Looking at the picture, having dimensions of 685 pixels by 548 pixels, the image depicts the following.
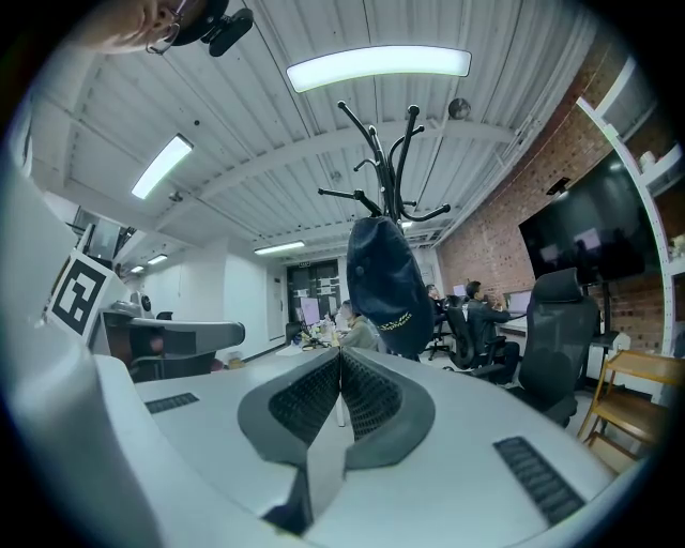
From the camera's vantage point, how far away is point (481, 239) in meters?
2.335

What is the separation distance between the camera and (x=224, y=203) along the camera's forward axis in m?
2.267

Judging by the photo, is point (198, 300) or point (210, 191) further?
point (198, 300)

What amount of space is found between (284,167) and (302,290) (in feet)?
11.247

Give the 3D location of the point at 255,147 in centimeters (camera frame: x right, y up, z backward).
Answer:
(-98.9, 140.3, -144.2)

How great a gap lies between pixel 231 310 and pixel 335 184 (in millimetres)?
3218

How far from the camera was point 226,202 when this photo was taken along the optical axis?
7.413 ft

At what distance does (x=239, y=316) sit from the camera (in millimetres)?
3194

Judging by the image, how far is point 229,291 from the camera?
3.052 m

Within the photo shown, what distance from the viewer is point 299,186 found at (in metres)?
2.245

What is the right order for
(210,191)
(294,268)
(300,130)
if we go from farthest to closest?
(294,268), (210,191), (300,130)

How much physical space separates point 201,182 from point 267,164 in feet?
3.806

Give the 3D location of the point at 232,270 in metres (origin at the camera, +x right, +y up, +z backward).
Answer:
(-2.452, 0.008, -3.221)

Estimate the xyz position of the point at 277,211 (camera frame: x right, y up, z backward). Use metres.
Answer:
(-1.199, 1.100, -2.787)

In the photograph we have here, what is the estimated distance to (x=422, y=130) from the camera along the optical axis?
40.9 cm

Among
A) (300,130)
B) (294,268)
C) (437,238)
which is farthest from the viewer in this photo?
(294,268)

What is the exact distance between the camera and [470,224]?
258.4 cm

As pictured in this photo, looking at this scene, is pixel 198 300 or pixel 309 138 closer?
pixel 309 138

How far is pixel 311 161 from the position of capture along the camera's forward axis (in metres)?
1.804

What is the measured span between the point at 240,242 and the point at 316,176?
8.625ft

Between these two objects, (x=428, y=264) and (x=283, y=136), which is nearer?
(x=283, y=136)

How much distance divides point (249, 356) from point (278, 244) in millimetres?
2674

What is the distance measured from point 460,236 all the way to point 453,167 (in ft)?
5.236
